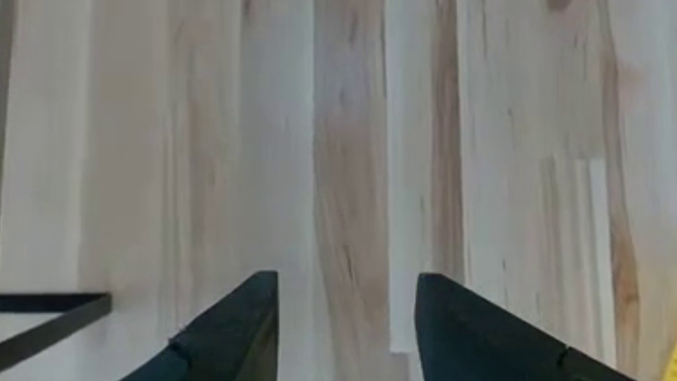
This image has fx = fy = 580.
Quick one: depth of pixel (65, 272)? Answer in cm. About 32.3 centimeters
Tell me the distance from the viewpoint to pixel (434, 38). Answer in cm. About 36.2 centimeters
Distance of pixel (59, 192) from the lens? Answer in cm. About 32.8 centimeters
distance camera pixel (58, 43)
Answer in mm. About 340 millimeters
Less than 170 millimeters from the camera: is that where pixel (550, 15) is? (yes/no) No
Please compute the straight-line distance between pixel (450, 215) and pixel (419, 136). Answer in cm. About 5.0 centimeters
